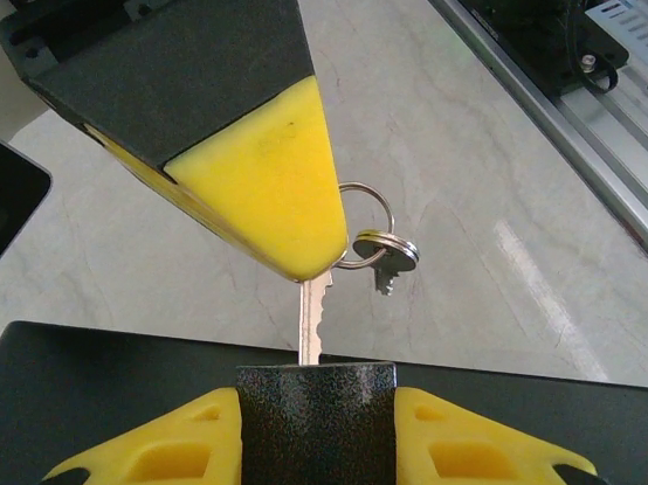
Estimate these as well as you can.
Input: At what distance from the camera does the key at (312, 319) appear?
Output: The key at (312, 319) sits about 9.7 cm away.
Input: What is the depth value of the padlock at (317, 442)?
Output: It's roughly 8.3 cm from the lens.
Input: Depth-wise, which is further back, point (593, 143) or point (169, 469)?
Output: Point (593, 143), it's more distant.
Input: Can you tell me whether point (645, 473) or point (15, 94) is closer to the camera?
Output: Should be point (645, 473).
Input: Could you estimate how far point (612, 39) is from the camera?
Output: Looks like 37.2 cm.
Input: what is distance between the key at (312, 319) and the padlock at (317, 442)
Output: I get 2.4 cm.
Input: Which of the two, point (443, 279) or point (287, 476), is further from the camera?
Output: The farther one is point (443, 279).
